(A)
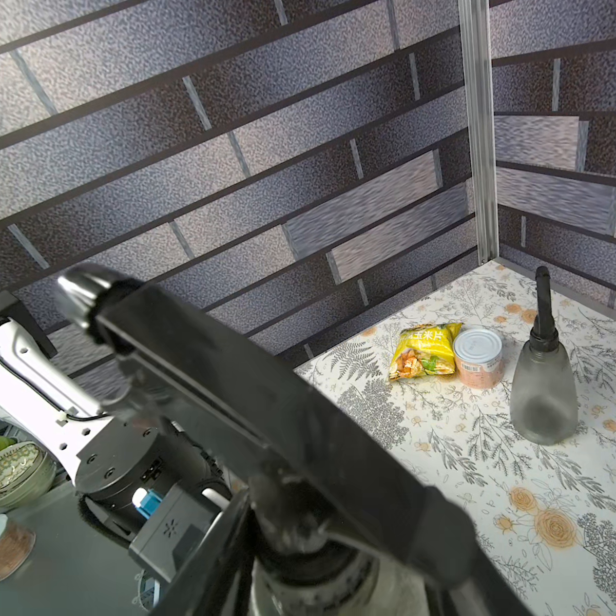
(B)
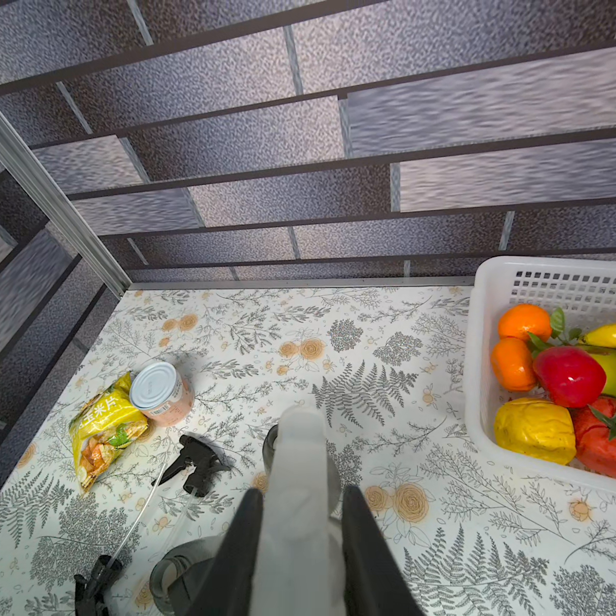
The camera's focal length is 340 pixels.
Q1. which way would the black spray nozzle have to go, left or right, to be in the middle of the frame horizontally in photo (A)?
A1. left

